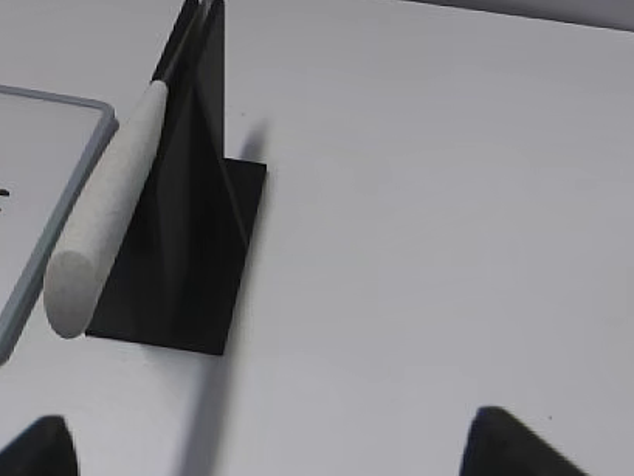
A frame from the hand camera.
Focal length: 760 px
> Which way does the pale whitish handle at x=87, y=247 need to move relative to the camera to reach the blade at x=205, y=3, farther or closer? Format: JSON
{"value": "farther"}
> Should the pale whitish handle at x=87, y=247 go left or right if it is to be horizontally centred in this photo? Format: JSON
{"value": "right"}
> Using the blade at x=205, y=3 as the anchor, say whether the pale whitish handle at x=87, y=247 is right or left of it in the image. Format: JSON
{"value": "left"}
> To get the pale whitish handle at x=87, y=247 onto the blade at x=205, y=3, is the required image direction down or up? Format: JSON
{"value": "up"}
